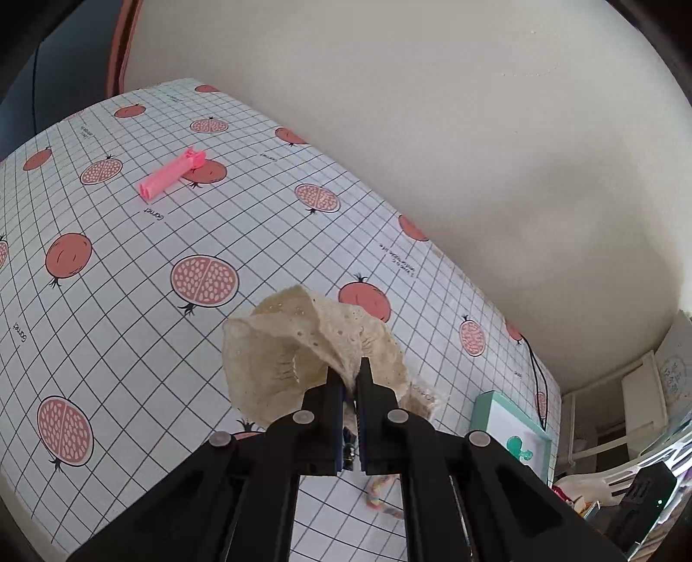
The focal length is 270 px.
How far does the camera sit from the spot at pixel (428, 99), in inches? Depth: 13.9 in.
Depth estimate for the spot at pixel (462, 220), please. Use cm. Roughly 46.4 cm.
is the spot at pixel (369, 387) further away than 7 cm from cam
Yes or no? yes
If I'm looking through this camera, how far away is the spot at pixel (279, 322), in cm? Depth: 10.7 cm.
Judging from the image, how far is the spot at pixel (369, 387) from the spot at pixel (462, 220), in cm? Straight line: 47.1 cm.
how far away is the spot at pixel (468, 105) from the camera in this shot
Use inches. 12.9 in, roughly.
